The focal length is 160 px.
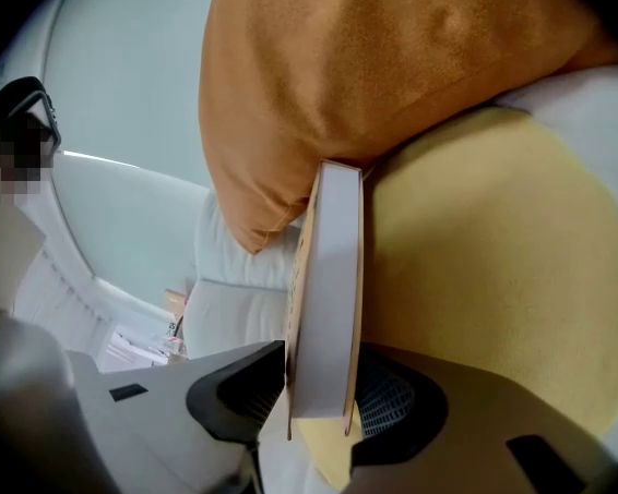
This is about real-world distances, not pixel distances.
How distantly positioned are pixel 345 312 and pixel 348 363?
1.03 inches

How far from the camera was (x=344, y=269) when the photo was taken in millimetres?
85

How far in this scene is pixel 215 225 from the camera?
371 mm

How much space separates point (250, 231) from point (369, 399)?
0.764 feet

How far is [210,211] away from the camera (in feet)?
1.296

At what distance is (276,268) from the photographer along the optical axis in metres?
0.326

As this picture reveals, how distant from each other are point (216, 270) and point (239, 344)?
179mm

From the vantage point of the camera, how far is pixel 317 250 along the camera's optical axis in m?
0.088

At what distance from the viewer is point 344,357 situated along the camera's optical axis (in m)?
0.069

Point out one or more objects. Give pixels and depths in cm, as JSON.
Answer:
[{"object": "book", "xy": [329, 286], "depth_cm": 8.2}]

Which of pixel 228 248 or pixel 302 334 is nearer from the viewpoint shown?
pixel 302 334

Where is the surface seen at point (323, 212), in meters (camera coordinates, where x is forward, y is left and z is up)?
(0.098, -0.009, 0.021)

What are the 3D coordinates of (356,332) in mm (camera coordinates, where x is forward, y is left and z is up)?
(74, -24, -43)

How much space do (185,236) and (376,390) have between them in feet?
4.265

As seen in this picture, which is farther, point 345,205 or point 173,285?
point 173,285

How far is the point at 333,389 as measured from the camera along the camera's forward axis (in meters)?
0.062

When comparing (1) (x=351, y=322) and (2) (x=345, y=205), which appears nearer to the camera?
(1) (x=351, y=322)

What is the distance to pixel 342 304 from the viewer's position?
0.079 m
